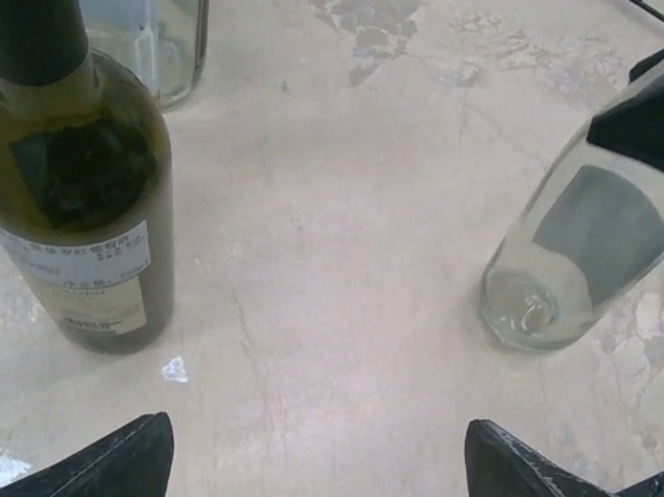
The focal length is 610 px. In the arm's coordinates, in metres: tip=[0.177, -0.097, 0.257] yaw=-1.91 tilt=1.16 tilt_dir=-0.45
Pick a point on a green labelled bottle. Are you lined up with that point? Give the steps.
Green labelled bottle: at (60, 140)
Spot straight below the gripper: (237, 484)
Gap right in the image ≈ -0.078 m
Gap up in the image ≈ 0.094 m
Image right, in the arm's axes = (cos(yaw), sin(yaw)) = (cos(-1.91), sin(-1.91)) = (-0.333, -0.943)
Image up, in the arm's axes = (-sin(yaw), cos(yaw)) = (0.943, -0.333)
Move = gap right × image right + gap up × image up = -0.078 × (-0.333, -0.943) + 0.094 × (0.943, -0.333) = (0.115, 0.042) m
Target = tip + move = (0.177, -0.097) + (0.115, 0.042) = (0.292, -0.055) m
Distance to move = √(0.115² + 0.042²) = 0.122 m
Lined up (within 0.02 m)? 0.122 ≥ 0.02, so no
